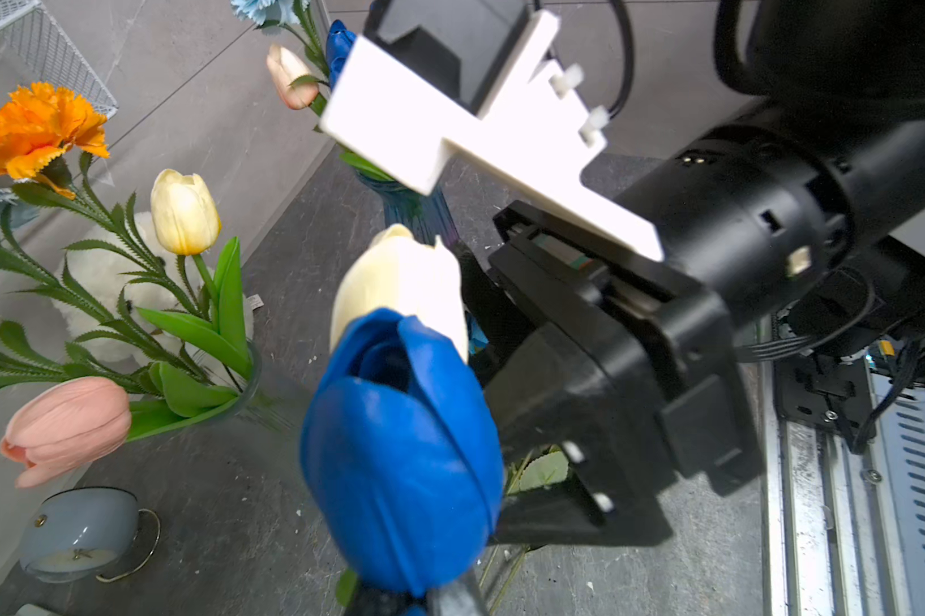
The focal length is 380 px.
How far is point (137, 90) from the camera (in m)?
0.489
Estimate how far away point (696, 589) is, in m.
0.322
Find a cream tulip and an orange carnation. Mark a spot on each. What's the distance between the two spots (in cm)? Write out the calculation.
Cream tulip: pixel (181, 201), depth ≈ 21.6 cm
Orange carnation: pixel (49, 120), depth ≈ 19.9 cm
Gap across the image ≈ 6.9 cm
Depth gap = 21.6 - 19.9 = 1.7 cm
Total distance = sqrt(gap across the image^2 + depth gap^2) = sqrt(6.9^2 + 1.7^2) = 7.1 cm
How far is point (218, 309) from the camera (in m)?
0.260
